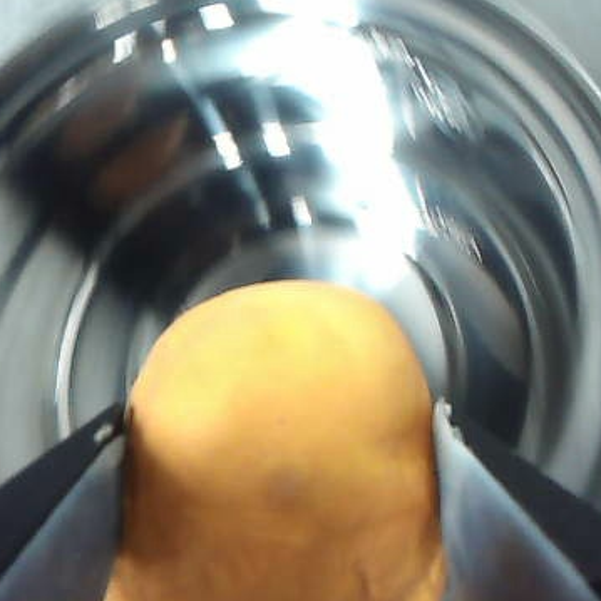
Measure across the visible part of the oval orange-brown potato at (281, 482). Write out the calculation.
Real span ~ 4.9 cm
Endpoints: (124, 482), (434, 482)
Span in the image = 434 - 124 = 310 px
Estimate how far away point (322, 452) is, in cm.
10.9
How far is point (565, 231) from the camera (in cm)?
21.4
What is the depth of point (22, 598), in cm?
8.5
